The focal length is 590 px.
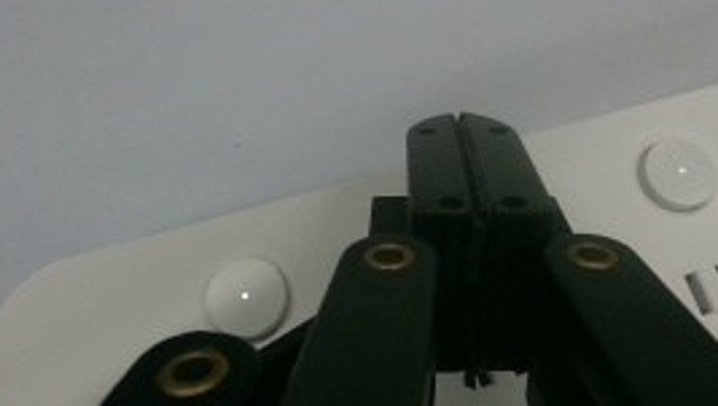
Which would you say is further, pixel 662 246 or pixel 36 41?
pixel 36 41

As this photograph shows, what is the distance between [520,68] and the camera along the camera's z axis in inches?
6.10

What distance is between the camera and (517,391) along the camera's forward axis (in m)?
0.10

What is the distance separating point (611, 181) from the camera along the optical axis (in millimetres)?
108

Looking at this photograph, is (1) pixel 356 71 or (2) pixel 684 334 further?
(1) pixel 356 71

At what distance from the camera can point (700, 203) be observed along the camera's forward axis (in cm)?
10.4

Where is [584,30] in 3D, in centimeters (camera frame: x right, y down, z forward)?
(6.4, -4.8, 15.8)

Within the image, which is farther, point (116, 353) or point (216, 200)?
point (216, 200)

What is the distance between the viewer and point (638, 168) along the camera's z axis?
109 mm

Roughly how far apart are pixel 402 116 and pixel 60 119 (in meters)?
0.09

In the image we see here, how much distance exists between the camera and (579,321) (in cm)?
6.3

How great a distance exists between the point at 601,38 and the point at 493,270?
0.353ft

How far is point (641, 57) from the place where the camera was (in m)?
0.15

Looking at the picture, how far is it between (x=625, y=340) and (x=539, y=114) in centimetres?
10.1

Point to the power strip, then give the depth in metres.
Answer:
(703, 262), 0.102 metres

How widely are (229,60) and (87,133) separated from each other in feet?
0.13

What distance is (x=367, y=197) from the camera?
110 millimetres

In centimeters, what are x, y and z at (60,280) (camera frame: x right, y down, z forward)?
(-5.3, 1.4, 11.0)
